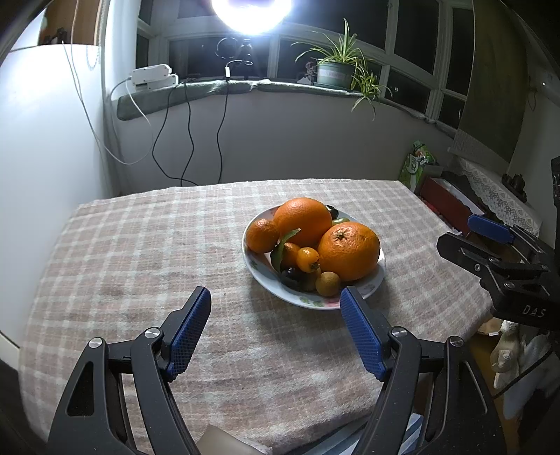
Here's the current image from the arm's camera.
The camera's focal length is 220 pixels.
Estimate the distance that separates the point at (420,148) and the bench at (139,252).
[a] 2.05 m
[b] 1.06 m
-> [b]
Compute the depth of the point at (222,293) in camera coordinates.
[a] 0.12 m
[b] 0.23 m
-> [b]
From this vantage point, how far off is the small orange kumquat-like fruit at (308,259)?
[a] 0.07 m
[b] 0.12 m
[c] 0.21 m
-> [c]
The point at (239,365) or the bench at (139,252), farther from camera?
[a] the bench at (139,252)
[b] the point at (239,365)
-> [a]
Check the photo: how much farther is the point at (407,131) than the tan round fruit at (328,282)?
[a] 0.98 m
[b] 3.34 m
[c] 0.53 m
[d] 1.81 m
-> [c]
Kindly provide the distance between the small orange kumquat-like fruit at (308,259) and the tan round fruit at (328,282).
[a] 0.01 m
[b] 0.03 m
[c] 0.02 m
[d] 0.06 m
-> [b]
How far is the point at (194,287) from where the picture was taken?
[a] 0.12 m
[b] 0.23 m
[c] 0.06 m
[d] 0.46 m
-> [b]
